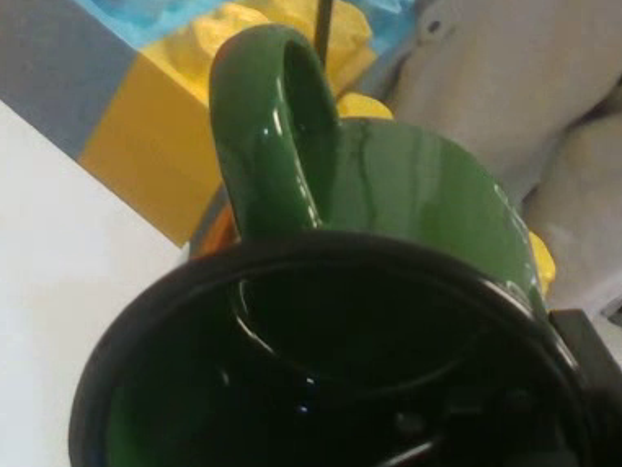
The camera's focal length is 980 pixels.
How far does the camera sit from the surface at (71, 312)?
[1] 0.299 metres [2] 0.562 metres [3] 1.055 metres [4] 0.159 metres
2
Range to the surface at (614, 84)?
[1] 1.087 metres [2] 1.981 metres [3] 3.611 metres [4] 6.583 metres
1
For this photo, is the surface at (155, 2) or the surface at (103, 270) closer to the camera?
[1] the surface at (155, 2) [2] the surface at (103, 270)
2
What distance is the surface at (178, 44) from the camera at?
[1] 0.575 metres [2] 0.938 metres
2
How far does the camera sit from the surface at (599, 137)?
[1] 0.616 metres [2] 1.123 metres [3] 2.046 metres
2
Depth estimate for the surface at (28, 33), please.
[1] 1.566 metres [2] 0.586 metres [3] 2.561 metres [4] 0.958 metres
4
